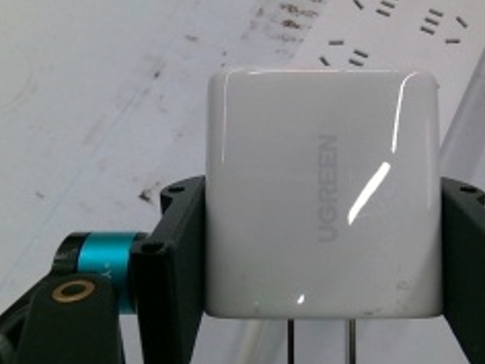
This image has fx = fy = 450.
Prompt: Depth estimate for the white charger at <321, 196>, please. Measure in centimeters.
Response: 7.7

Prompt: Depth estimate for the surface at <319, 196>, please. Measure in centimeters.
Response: 7.7

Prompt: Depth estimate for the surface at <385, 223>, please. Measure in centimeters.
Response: 7.6

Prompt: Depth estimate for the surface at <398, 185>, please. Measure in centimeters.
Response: 7.7

